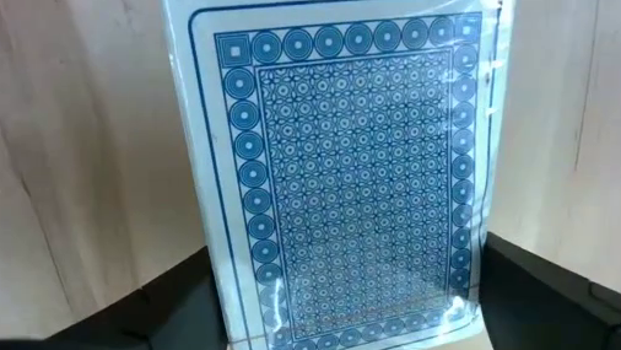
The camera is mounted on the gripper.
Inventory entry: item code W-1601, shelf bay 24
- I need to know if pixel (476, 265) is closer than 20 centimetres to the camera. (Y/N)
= Y
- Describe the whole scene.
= A pack with a blue and white design of small circles and a border of larger rings fills the middle of the view, and light glints off its clear wrapping. Dark gripper fingers reach in from the lower left and lower right, on either side of the pack. Behind it is a pale wood-grain surface.
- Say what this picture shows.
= A blue and white patterned pack of playing cards in clear, shiny wrapping sits between two dark gripper fingers above a light wooden surface.
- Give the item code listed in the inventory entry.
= W-1601
